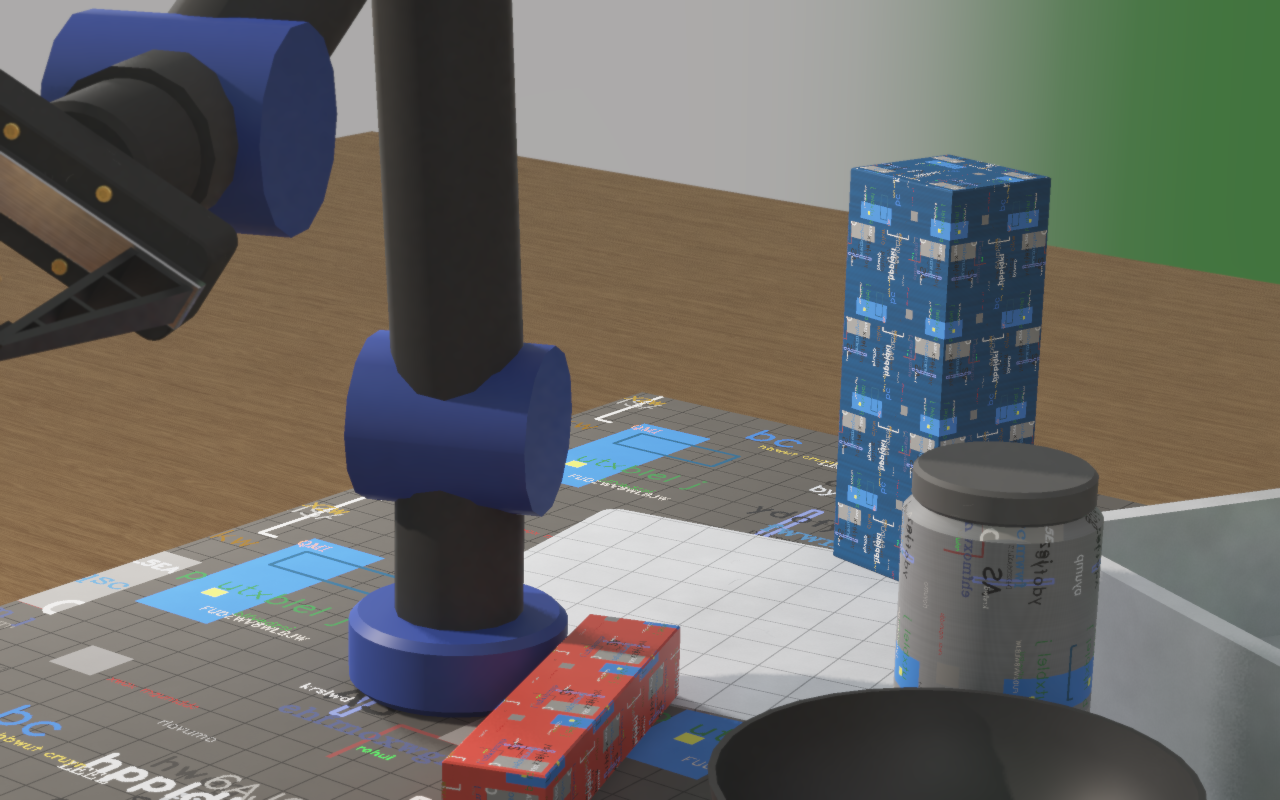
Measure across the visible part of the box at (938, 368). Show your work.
Real size ≈ 10.1 cm
Endpoints: (842, 364), (1038, 373)
Apparent size = √((1038 − 842)² + (373 − 364)²) = 196 px
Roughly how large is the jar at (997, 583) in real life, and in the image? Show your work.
Real size ≈ 11.0 cm
Endpoints: (990, 691), (1008, 442)
Apparent size = √((1008 − 990)² + (691 − 442)²) = 250 px
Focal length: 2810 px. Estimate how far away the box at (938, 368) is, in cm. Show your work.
Distance = focal length × real size / apparent size = 2810 × 10.1 / 196 = 144.8 cm
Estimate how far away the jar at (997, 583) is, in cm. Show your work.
Distance = focal length × real size / apparent size = 2810 × 11.0 / 250 = 123.6 cm
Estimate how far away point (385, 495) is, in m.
1.265
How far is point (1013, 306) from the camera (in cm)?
142.8
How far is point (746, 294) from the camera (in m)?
5.866
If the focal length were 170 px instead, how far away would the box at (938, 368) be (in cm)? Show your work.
Distance = focal length × real size / apparent size = 170 × 10.1 / 196 = 8.8 cm
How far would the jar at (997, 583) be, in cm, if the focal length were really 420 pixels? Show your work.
Distance = focal length × real size / apparent size = 420 × 11.0 / 250 = 18.5 cm
